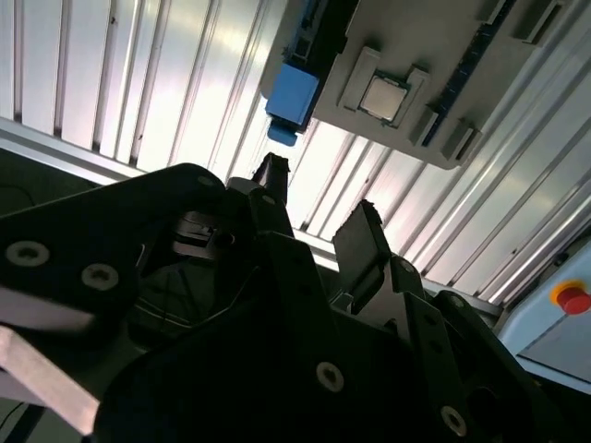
In the real world, how wide is the small square silver CPU chip (centimetres)? Return JSON.
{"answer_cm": 3.2}

For this image, determine the depth of the small square silver CPU chip. I need it in centimetres. Return JSON.
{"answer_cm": 32.6}

